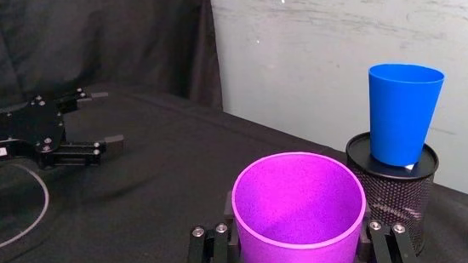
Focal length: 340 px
The direct distance between the purple cup seen at column 299, row 203 and the blue cup seen at column 404, row 89 works out to 15 centimeters.
The real width of the blue cup seen at column 404, row 89 is roughly 5 centimeters.
In terms of distance to the camera, between the purple cup seen at column 299, row 203 and the blue cup seen at column 404, row 89 the larger belongs to the blue cup.
The longest measurement of the blue cup seen at column 404, row 89 is around 10 centimeters.
